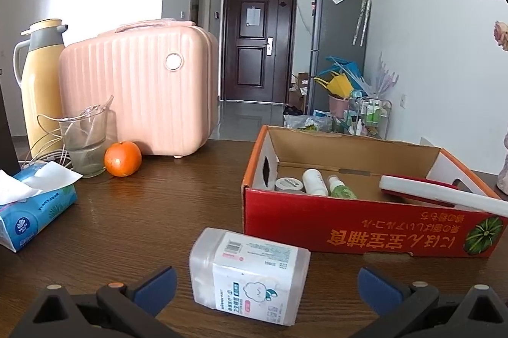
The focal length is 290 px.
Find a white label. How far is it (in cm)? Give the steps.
Position in the image: (251, 269)
Opposite edges: (213, 268), (290, 286)
Apparent size = sqrt((290 - 213)**2 + (286 - 268)**2) = 79 px
True size ~ 5.5 cm
Distance = focal length * true size / apparent size = 290 * 5.5 / 79 = 20.2 cm
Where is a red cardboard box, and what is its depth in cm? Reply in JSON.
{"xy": [379, 221], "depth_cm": 26.9}
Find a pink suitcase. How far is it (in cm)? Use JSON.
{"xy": [158, 69], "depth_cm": 40.4}
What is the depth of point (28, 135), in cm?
46.1
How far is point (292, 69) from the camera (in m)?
4.313
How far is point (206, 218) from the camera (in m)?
0.343
